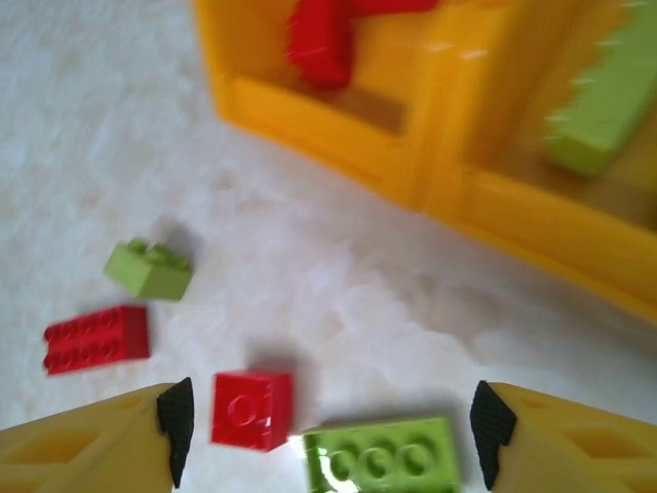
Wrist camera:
### Which way must the lime green brick near (591, 128) move to reach the stray lime brick near (156, 272), left or right?
(A) right (B) left
B

### If the gripper picked up the lime green brick near (591, 128), would it bring it closer to the camera or farther from the camera to place it at the red lego near (108, 336)?
(A) closer (B) farther
B

### Would you say the red lego near (108, 336) is narrower than 6 cm?
(A) No (B) Yes
B

### Which way, left or right, should the lime green brick near (591, 128) be dragged across the image to reach the red lego near (108, 336)?
(A) right (B) left
B

